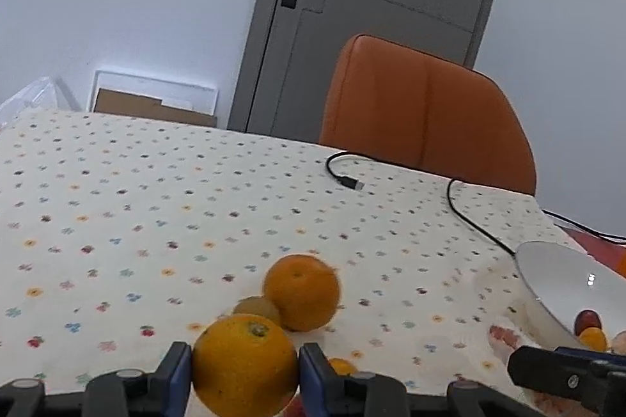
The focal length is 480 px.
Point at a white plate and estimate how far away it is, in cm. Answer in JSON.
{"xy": [566, 283], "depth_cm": 35.7}
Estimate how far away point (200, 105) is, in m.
1.662
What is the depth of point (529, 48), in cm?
129.6
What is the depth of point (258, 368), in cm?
13.6
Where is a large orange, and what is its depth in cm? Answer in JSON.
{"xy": [304, 288], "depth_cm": 24.3}
